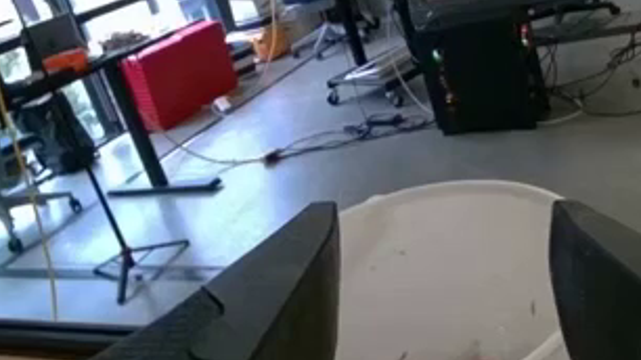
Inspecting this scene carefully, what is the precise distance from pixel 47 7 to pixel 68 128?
4.592 ft

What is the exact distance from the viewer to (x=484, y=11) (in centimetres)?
288.5

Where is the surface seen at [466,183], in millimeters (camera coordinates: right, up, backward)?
(67, -1, -308)

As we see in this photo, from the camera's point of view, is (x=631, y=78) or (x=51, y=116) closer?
(x=631, y=78)

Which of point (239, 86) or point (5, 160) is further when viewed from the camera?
point (239, 86)

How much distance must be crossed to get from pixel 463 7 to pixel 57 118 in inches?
84.81

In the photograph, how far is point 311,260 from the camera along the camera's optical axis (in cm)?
8.4

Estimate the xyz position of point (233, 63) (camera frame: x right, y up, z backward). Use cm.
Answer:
(-68.0, 93.4, -547.0)

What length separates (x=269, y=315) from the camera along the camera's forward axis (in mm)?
71

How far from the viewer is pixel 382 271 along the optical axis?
324mm

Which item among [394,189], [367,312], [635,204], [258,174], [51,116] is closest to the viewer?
[367,312]

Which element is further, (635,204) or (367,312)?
(635,204)

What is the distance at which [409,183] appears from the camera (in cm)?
279.5

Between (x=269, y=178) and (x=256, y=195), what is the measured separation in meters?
0.176

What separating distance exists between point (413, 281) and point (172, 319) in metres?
0.258

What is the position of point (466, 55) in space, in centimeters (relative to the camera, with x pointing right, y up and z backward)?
(65.3, 55.5, -295.6)

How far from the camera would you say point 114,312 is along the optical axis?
2608 mm

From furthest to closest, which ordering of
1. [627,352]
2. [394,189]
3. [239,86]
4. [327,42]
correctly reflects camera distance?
[327,42], [239,86], [394,189], [627,352]

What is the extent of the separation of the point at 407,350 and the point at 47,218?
3821 mm

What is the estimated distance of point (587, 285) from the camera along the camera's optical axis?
0.088 meters

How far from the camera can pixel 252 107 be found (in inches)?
182.21

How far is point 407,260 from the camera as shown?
32.2 cm
